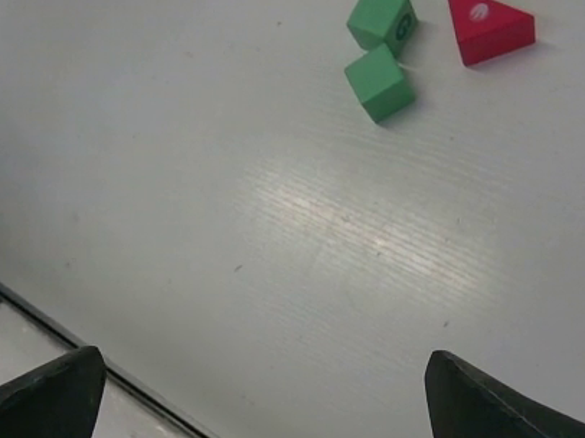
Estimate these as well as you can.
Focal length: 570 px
Input: Do the jaws appear to the left of the small green cube located at <378, 81>?
Output: Yes
Input: moving the gripper right: does that increase its distance from the G-marked green cube located at <381, 19>?
Output: No
